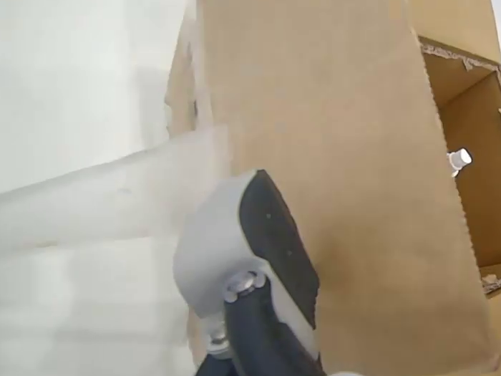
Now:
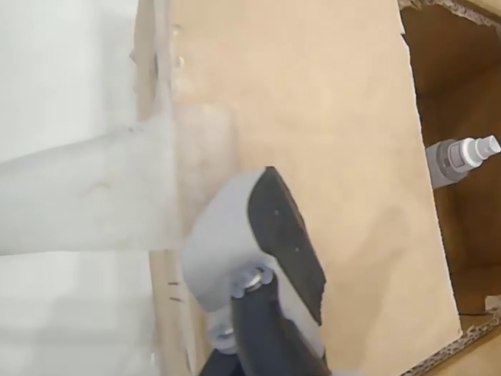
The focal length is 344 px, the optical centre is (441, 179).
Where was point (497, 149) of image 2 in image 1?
[467, 160]
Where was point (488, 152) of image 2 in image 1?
[461, 163]
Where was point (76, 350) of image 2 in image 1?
[123, 340]
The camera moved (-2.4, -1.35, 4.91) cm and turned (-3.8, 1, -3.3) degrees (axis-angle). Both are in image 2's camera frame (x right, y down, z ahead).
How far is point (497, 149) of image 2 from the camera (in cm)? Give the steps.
Same point in image 1: (467, 160)
Lens distortion: small
Corrected for the turn = (467, 160) rotated by (3.8, -1, 3.3) degrees = (463, 138)
Disparity in x = 463 - 497 = -34 px
Pixels from centre = 463 - 441 = 22 px
Depth = (focal length * move right - pixels from centre * move ahead) / disparity = (344 * (-2.4) - 22 * 4.91) / (-34) = (-825.6 - 108.02) / (-34) = -933.62 / (-34) = 27.5 cm
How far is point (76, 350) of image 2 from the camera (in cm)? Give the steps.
Same point in image 1: (123, 340)
Lens distortion: too large to triangulate
Depth ≈ 18.2 cm
